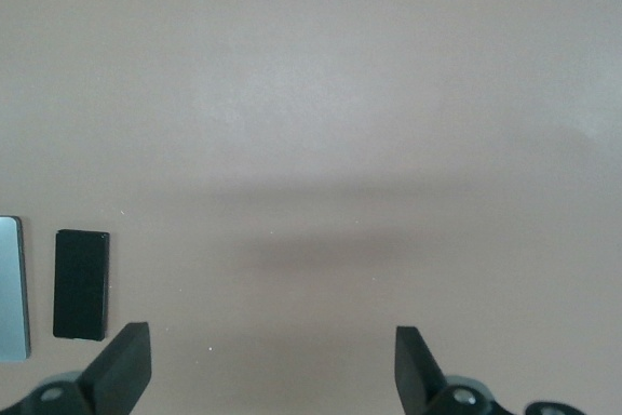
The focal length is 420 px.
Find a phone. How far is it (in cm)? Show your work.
Position in the image: (81, 284)
Endpoints: (79, 338), (83, 230)
Size in pixels = √((83 - 79)² + (338 - 230)²) = 108 px
True size ≈ 15.8 cm
Distance from the camera = focal length × true size / size in pixels = 420 × 15.8 / 108 = 61.4 cm
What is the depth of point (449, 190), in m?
0.585
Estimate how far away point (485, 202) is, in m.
0.587
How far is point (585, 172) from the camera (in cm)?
58.4
